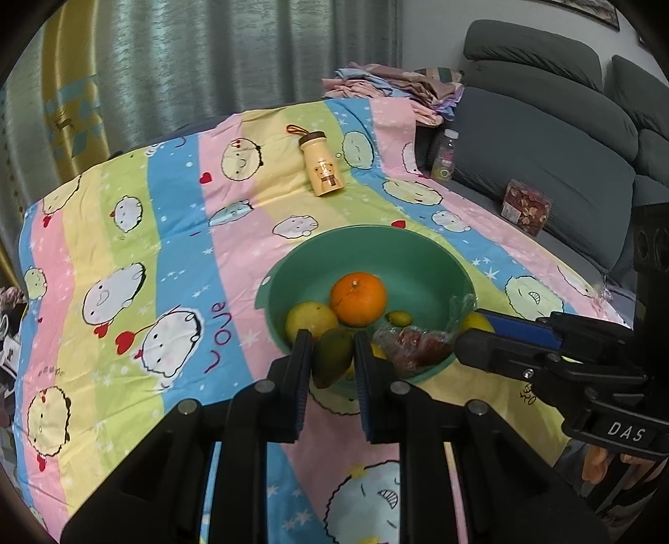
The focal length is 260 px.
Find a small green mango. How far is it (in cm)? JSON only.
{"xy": [333, 357], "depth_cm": 10.8}
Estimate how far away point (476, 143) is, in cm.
58.2
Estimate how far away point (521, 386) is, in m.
0.212
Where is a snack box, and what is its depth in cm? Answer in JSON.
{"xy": [526, 211], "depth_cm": 47.8}
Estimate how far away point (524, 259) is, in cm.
40.5
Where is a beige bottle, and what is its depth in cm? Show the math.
Location: (321, 164)
Edge pixels: (304, 168), (335, 157)
Size in pixels = √((335 − 304)² + (168 − 157)²) = 33 px
Actual size ≈ 6.8 cm
Depth = focal length × actual size ÷ size in pixels = 260 × 6.8 ÷ 33 = 53.6 cm
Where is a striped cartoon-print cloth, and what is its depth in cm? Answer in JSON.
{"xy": [167, 251], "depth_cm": 42.4}
